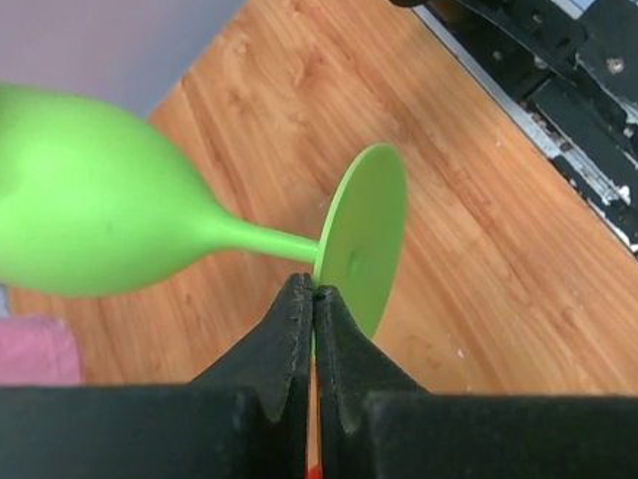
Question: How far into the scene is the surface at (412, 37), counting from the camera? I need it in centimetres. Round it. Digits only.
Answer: 51

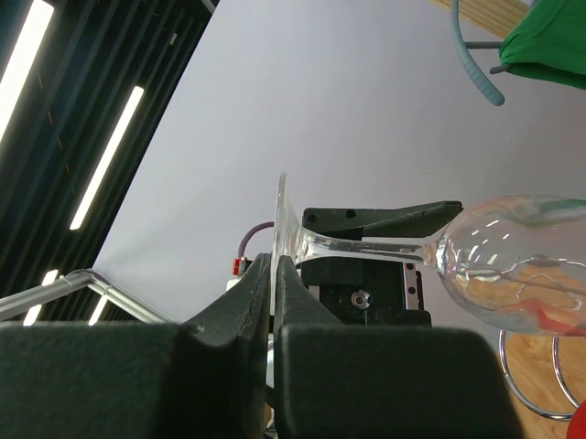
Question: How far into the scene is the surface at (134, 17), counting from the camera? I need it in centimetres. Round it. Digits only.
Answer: 220

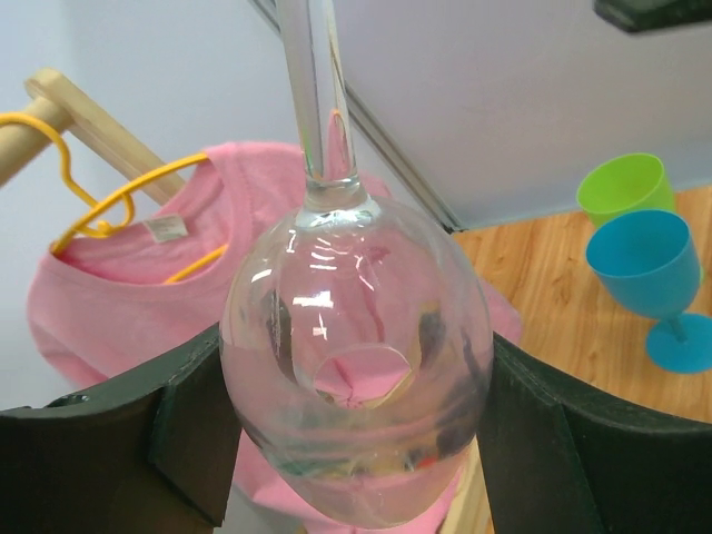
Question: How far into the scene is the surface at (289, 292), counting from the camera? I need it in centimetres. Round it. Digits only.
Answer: 8

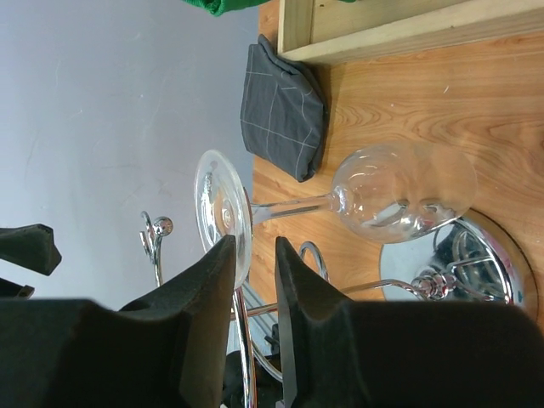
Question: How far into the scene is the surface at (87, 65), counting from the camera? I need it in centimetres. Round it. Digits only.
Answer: 58

